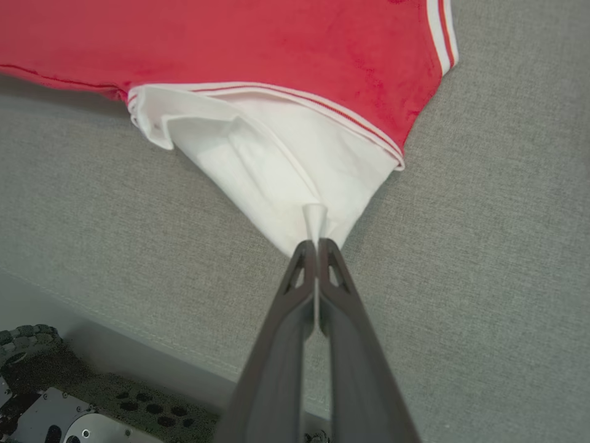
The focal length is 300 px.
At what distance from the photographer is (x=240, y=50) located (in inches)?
7.51

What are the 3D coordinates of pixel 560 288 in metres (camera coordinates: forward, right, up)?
(0.170, 0.156, -0.040)

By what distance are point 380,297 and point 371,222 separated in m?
0.05

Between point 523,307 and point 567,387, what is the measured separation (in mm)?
53

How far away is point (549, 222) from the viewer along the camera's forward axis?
0.17m

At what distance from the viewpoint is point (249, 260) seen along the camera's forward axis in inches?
7.83

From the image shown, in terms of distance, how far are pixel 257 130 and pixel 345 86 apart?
6.7 cm

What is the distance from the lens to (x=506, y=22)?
194 mm

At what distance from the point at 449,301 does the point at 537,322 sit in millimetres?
51

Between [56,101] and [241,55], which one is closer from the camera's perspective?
[241,55]

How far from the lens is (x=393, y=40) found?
18.2 cm

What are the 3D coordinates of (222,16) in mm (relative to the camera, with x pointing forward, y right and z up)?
(197, -48, 134)

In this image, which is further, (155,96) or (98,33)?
(98,33)

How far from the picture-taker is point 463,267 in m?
0.18

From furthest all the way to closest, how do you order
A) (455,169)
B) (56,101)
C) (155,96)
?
(56,101) → (455,169) → (155,96)

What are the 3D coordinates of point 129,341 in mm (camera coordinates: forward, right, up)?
(226, -122, -89)

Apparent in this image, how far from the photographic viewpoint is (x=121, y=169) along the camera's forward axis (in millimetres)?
216

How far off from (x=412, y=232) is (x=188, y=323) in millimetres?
162

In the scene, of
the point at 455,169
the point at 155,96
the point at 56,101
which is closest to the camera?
the point at 155,96

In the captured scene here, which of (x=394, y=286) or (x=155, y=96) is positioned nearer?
(x=155, y=96)

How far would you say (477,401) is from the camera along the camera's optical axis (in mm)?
177

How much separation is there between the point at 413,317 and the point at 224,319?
0.12 meters

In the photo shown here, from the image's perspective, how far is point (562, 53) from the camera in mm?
187
